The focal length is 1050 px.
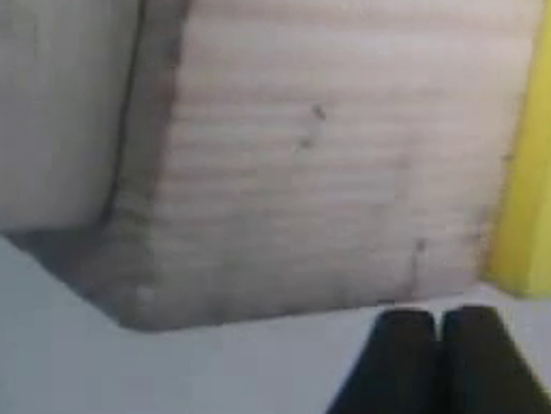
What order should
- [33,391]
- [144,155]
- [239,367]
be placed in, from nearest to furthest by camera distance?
[144,155] → [239,367] → [33,391]

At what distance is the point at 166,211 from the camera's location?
10.3 centimetres

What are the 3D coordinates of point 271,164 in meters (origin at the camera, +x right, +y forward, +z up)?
(0.000, 0.108, 0.004)

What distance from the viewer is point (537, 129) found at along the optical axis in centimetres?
12.7

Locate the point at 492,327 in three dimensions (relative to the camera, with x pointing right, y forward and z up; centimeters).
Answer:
(2.3, 11.1, -1.3)

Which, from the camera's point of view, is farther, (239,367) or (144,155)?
(239,367)

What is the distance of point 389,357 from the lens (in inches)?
4.11

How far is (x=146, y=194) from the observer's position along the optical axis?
0.103 m

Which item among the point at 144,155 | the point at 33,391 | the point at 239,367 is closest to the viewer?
the point at 144,155

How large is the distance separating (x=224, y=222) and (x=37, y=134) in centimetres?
2.0

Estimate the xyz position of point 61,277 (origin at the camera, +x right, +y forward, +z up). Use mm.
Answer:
(-21, 114, -7)

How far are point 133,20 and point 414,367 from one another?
1.67 inches

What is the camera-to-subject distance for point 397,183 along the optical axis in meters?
0.119

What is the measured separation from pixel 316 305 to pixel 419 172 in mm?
19

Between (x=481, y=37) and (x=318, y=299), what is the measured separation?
0.114ft

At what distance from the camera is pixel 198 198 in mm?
105

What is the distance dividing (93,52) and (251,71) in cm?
1.5

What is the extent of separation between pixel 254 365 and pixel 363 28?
317 mm

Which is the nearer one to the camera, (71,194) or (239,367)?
(71,194)

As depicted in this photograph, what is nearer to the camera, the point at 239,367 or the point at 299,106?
the point at 299,106

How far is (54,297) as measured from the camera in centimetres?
54.6

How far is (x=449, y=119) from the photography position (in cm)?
12.0

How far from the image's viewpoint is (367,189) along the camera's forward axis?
0.117 metres
